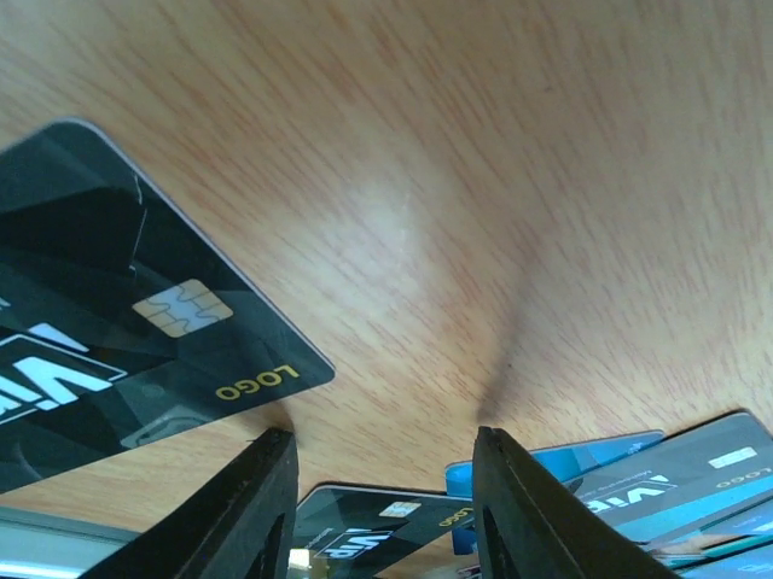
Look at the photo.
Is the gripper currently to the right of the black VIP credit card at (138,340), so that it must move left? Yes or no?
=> yes
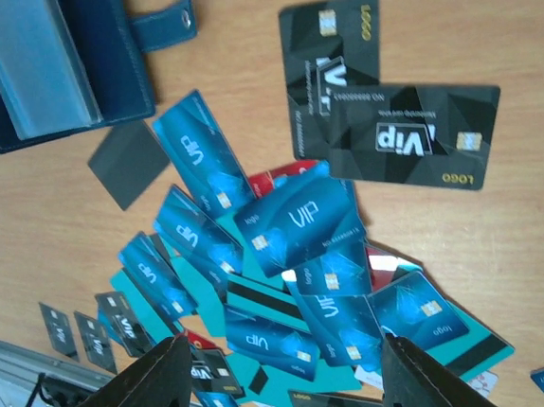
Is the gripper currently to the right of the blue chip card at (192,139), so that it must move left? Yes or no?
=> yes
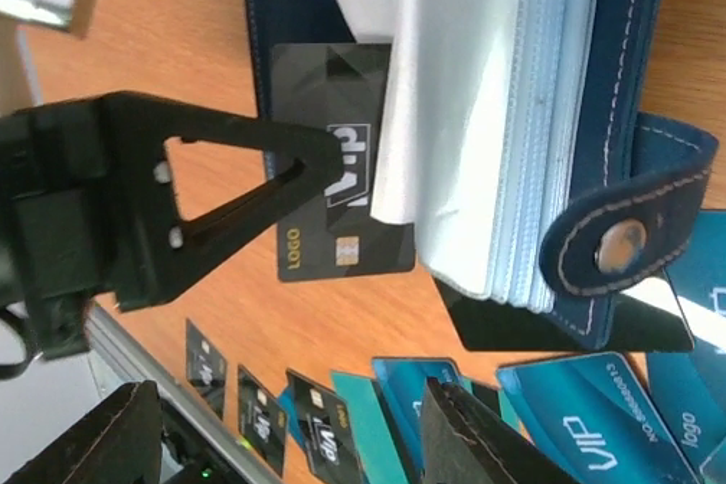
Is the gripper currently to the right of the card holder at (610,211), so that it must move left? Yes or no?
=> no
